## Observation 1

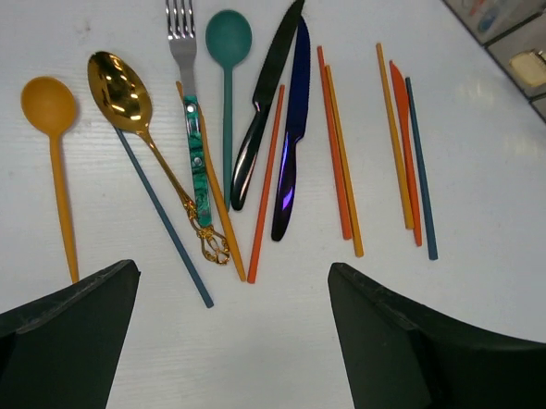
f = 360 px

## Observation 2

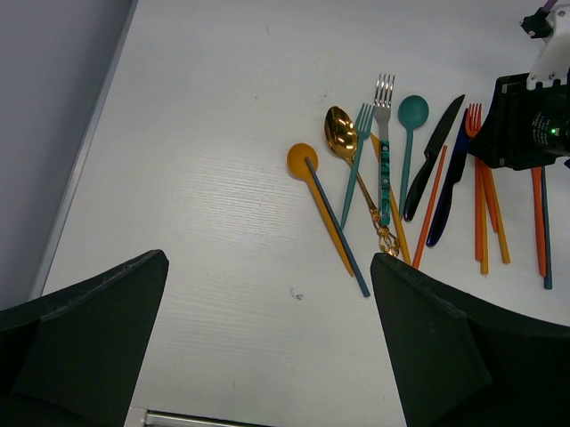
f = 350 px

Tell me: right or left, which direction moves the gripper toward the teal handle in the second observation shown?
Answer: right
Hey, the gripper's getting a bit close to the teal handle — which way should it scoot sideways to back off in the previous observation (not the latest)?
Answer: right
